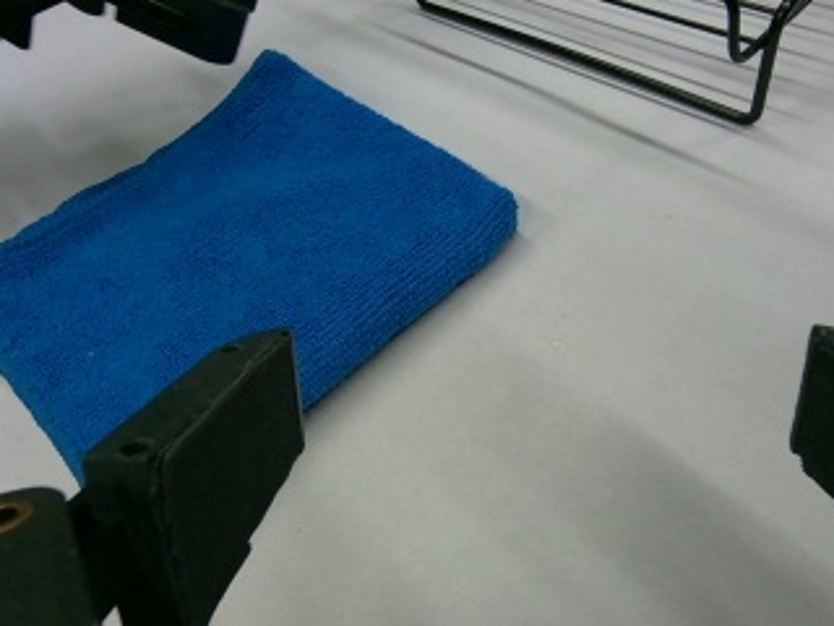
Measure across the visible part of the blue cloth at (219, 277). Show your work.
Actual size: about 15.3 cm
Opposite edges: (32, 411), (416, 138)
Size in pixels = sqrt((416 - 32)^2 + (411 - 138)^2) = 471 px
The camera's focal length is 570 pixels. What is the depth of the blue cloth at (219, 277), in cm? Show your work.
Distance from the camera = focal length * actual size / size in pixels = 570 * 15.3 / 471 = 18.5 cm
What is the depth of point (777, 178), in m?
0.189
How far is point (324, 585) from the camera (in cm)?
13.8
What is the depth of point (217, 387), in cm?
7.5
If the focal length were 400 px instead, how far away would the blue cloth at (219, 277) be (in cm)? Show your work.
Distance from the camera = focal length * actual size / size in pixels = 400 * 15.3 / 471 = 13.0 cm
